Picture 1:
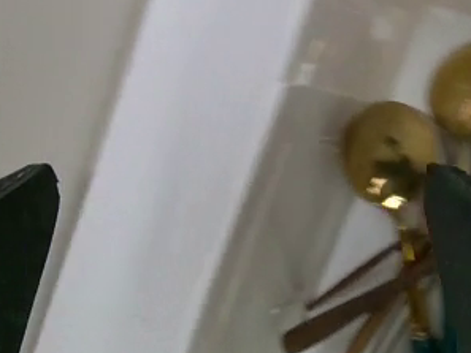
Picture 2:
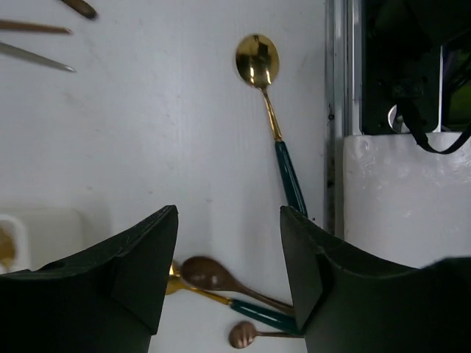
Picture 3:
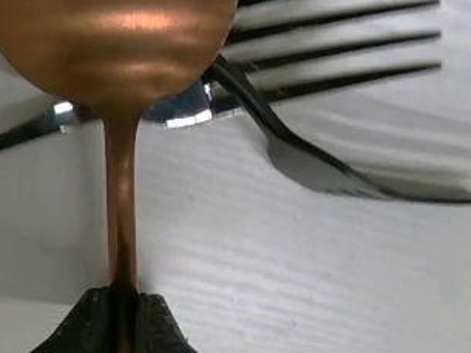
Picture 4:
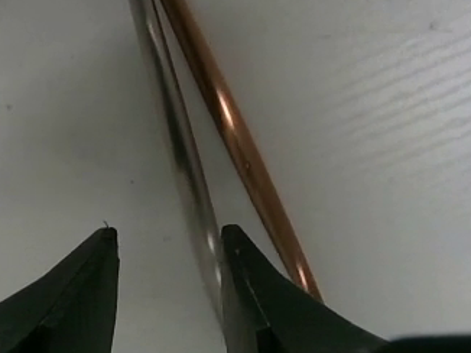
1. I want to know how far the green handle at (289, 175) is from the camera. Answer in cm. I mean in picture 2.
27.4 centimeters.
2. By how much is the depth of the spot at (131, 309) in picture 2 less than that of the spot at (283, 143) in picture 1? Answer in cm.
16.5 centimeters.
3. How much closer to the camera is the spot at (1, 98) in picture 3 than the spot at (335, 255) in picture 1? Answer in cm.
20.1 centimeters.
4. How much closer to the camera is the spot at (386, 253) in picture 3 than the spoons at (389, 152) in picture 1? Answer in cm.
8.2 centimeters.
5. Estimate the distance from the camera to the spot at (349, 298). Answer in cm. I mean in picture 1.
31.1 centimeters.
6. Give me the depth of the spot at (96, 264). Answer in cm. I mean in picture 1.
44.9 centimeters.
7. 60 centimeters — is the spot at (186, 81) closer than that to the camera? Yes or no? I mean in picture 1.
Yes.
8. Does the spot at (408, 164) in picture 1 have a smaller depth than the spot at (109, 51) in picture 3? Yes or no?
No.
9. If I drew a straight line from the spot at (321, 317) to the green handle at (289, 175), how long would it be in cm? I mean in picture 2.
20.4 centimeters.
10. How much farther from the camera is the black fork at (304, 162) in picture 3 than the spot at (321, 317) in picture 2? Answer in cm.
7.2 centimeters.
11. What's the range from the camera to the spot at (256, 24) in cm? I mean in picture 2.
27.0 centimeters.
